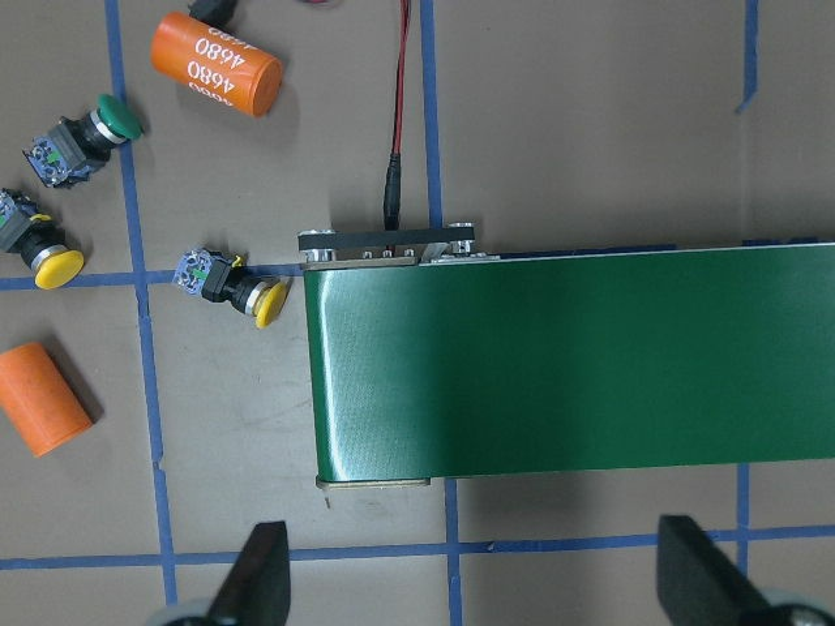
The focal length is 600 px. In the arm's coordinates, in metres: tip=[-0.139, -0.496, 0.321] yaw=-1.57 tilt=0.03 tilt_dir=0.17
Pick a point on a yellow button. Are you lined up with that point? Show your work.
Yellow button: pixel (59, 268)
Where the gripper would land: (444, 369)
Offset right in the image ≈ -0.289 m
Offset up in the image ≈ 0.074 m
Image right, in the arm's axes = (cos(yaw), sin(yaw)) = (cos(-1.57), sin(-1.57)) = (0.001, -1.000)
Image up, in the arm's axes = (-sin(yaw), cos(yaw)) = (1.000, 0.001)
Move = offset right * image right + offset up * image up = -0.289 * (0.001, -1.000) + 0.074 * (1.000, 0.001) = (0.074, 0.289) m
Goal = tip + move = (-0.139, -0.496) + (0.074, 0.289) = (-0.065, -0.207) m
Distance to move = sqrt(0.074^2 + 0.289^2) = 0.298 m
Lined up (within 0.02 m)? 0.298 >= 0.02, so no
